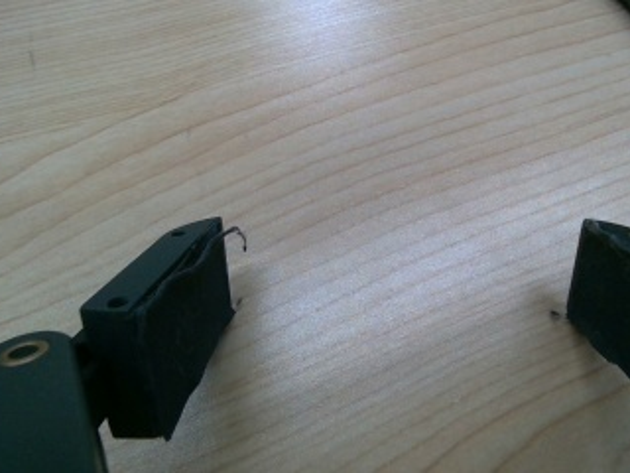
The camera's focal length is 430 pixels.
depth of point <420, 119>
~12.6 cm.
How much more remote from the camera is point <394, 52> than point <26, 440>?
~8.7 cm.
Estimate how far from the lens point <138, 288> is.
~7.0 cm.
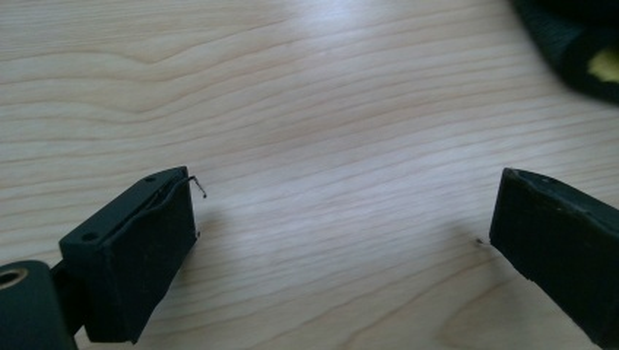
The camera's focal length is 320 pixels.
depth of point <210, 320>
~9.1 cm.
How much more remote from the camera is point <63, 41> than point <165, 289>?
~6.2 cm.
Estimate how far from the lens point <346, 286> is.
~9.5 cm.
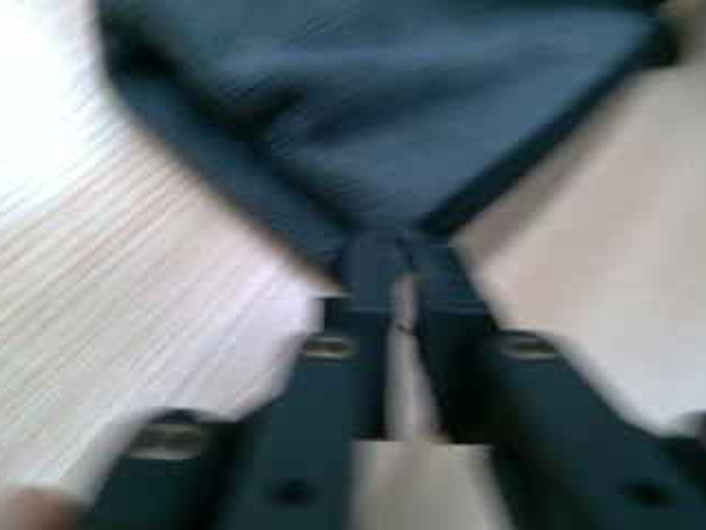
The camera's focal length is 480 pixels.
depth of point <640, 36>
~20.3 cm.
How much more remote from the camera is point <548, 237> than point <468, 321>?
~8.8 cm.
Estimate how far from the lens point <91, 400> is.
~12.3 cm.
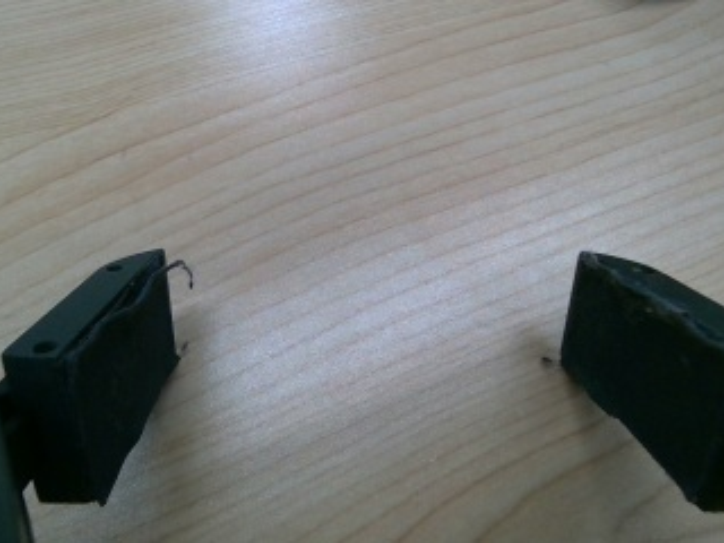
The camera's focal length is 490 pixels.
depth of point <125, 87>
~13.1 cm.
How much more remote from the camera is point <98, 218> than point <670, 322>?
~4.1 cm.
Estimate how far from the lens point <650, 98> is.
~14.1 cm.
